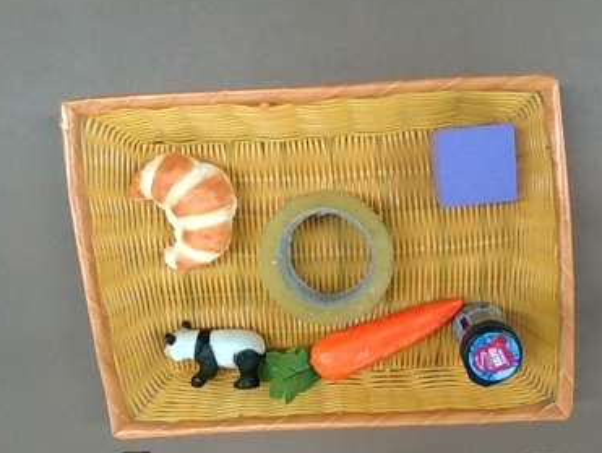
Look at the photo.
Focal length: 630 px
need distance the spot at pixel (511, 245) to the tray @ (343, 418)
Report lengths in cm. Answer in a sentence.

It comes to 21.1 centimetres.

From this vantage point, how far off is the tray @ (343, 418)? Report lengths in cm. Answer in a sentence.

I'd say 52.0 centimetres.

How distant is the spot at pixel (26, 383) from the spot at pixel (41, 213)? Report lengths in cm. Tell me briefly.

Looks like 16.5 centimetres.

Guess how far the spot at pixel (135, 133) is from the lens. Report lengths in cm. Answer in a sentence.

It's 56.4 centimetres away.

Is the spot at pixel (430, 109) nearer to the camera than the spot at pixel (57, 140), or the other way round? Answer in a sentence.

The nearer one is the spot at pixel (430, 109).

